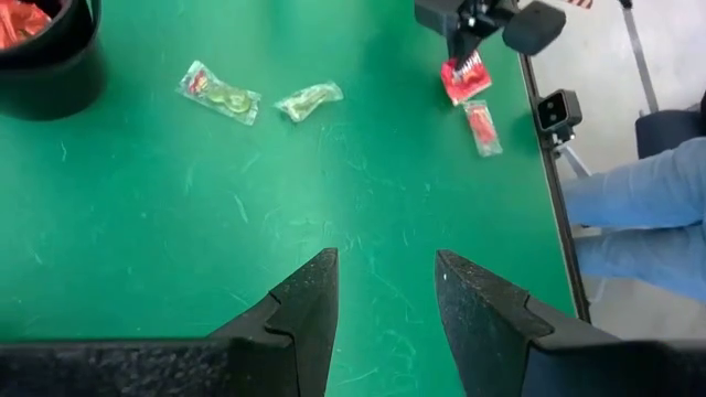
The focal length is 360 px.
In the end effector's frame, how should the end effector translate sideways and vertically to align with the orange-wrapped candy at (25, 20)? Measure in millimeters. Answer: You'd move 279 millimeters to the left and 96 millimeters up.
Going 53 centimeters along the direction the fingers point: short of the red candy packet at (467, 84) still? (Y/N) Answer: N.
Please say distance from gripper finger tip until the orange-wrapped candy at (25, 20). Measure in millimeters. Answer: I estimate 370 millimeters.
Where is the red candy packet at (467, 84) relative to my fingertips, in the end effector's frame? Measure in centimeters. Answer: Using the gripper's own axes, the move from the fingertips to the red candy packet at (467, 84) is 13.1 centimeters to the right, 4.1 centimeters up and 38.6 centimeters forward.
